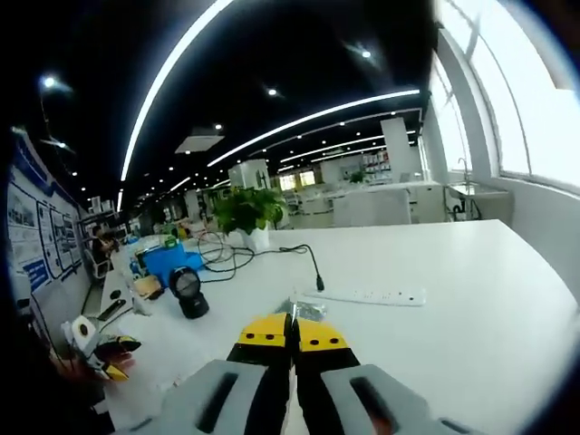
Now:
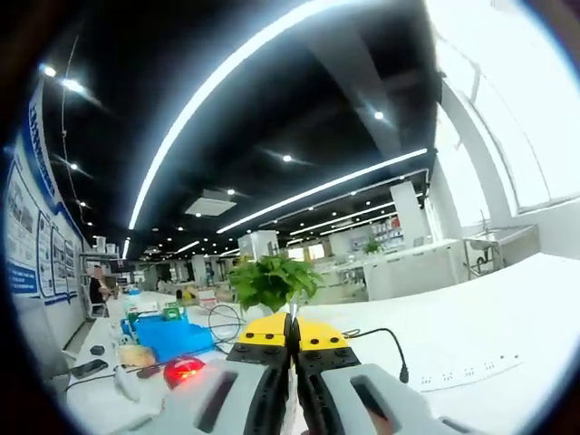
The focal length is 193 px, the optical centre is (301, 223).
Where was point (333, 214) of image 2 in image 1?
[323, 142]
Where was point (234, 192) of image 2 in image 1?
[221, 126]
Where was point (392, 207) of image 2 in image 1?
[383, 140]
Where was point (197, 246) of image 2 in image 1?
[188, 182]
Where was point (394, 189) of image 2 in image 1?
[384, 124]
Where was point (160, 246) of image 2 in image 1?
[153, 189]
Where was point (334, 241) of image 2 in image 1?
[325, 169]
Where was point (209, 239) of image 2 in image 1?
[200, 174]
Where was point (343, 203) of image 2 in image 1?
[333, 132]
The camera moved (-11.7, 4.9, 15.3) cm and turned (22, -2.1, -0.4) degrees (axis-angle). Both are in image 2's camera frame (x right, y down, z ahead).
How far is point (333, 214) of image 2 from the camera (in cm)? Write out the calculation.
Same point in image 1: (323, 142)
Lens distortion: too large to triangulate
Depth by eye ~ 515.6 cm
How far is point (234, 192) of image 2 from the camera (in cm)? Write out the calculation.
Same point in image 1: (221, 126)
Lens distortion: too large to triangulate
Depth by eye ~ 394.5 cm
